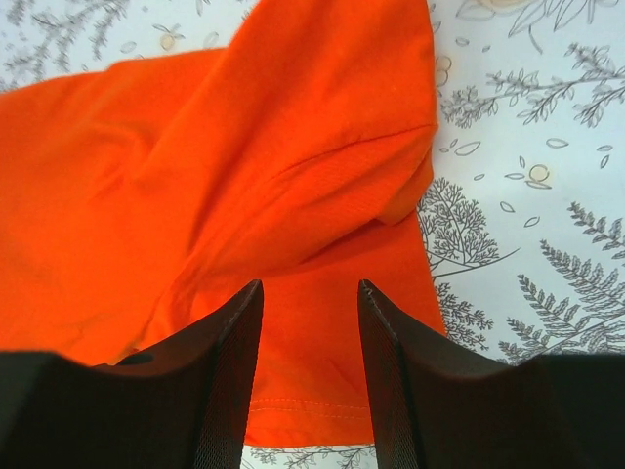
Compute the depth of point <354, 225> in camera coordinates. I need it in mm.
172 mm.

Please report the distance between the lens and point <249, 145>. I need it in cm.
17 cm.

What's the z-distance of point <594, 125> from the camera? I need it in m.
0.16 m.

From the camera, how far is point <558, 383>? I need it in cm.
3 cm.

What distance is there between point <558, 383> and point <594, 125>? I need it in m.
0.17 m.

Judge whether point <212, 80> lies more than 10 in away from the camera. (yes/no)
No.

